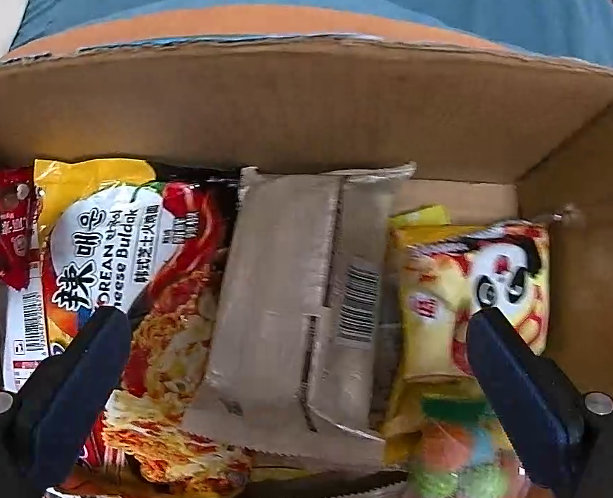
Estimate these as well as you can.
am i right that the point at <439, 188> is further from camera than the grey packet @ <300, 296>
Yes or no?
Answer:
Yes
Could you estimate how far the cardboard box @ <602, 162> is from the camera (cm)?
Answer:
Approximately 12.0 cm
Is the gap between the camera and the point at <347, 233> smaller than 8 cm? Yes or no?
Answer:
No
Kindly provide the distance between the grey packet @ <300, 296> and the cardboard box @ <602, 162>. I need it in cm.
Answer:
Approximately 11.3 cm
